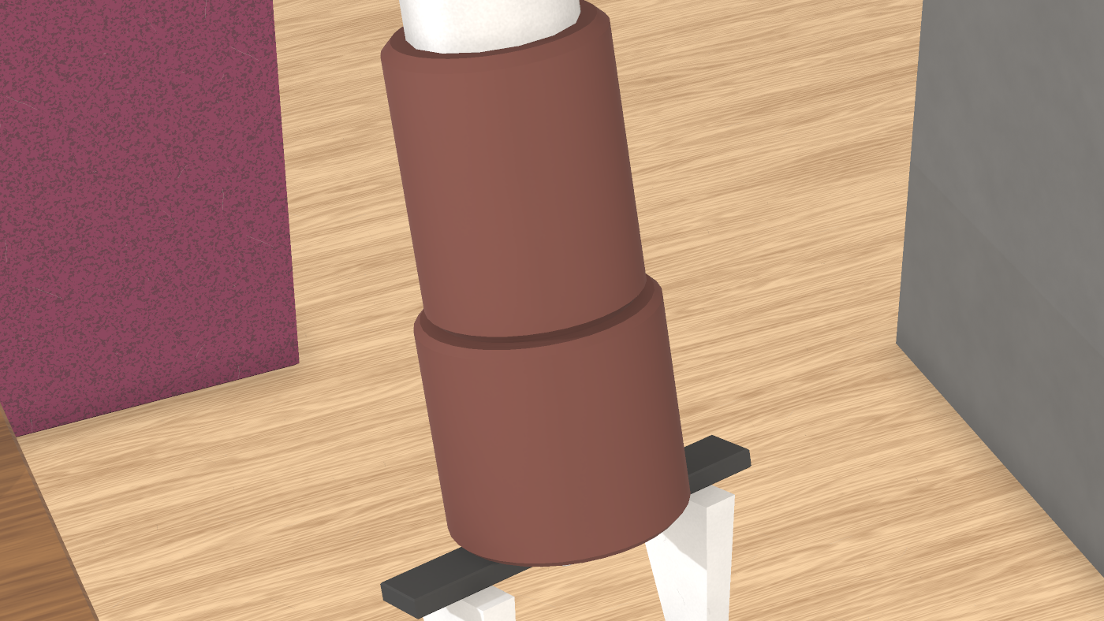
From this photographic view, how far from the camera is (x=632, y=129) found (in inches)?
116.40

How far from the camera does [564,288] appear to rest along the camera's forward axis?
2.435 ft

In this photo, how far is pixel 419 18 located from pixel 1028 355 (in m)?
1.745

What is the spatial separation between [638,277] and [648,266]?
6.566 feet

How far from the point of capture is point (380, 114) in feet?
9.787

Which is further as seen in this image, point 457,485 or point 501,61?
point 457,485

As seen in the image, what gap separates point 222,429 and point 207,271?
143 millimetres

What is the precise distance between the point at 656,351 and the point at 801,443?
5.879ft

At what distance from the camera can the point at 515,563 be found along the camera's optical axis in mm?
769

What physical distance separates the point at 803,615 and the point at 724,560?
1.564 meters

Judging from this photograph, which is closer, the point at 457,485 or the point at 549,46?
the point at 549,46

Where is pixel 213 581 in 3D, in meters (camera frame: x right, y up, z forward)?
(-0.281, -0.225, 2.400)

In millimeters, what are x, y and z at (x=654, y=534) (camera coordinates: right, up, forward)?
(27, -60, 772)

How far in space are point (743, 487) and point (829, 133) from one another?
1.889 ft

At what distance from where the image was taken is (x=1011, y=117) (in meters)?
2.345

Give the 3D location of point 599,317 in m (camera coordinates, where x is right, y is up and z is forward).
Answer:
(0.012, -0.002, 0.749)

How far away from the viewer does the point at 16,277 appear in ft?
8.068

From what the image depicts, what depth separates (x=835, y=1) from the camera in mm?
3164

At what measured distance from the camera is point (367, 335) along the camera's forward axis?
2675 millimetres

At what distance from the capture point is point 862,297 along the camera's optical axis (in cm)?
271.7
